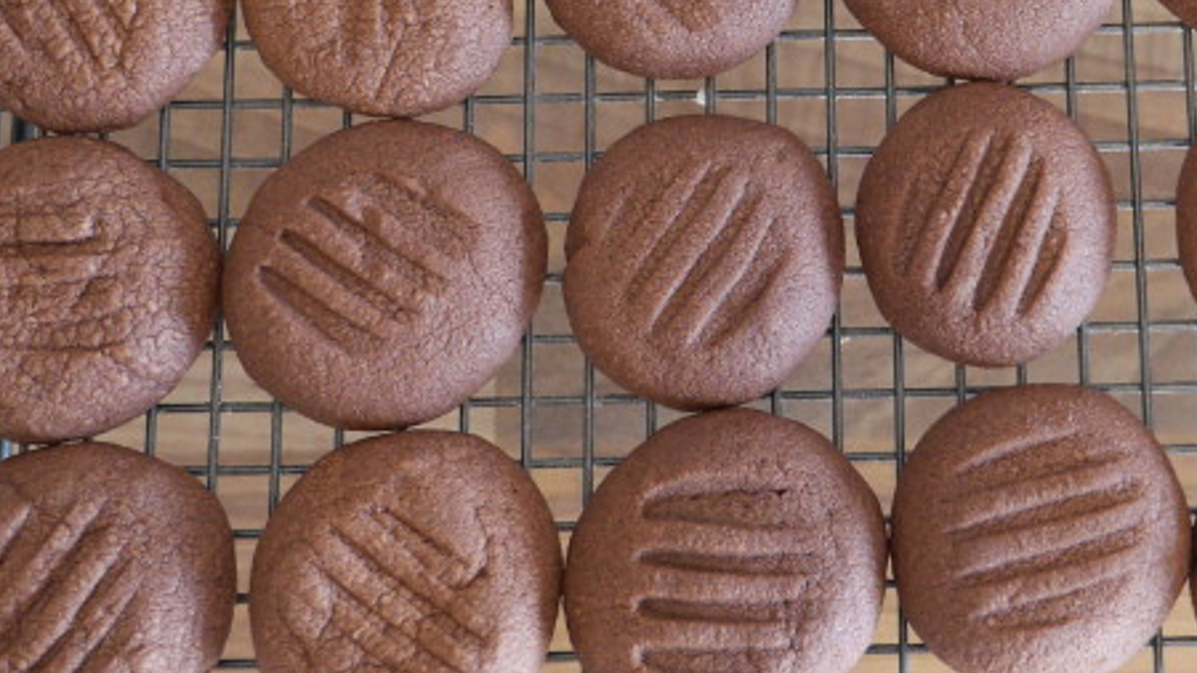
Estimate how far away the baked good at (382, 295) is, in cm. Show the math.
Endpoints: (223, 270), (546, 270)
Real size ≈ 5.2 cm
Size in pixels = 546 - 223 = 323 px
Focal length ≈ 2360 px
Depth = focal length × real size / size in pixels = 2360 × 5.2 / 323 = 38.0 cm
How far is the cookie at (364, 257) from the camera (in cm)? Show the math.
Endpoints: (222, 269), (546, 269)
Real size ≈ 5.2 cm
Size in pixels = 546 - 222 = 324 px
Depth = focal length × real size / size in pixels = 2360 × 5.2 / 324 = 37.9 cm
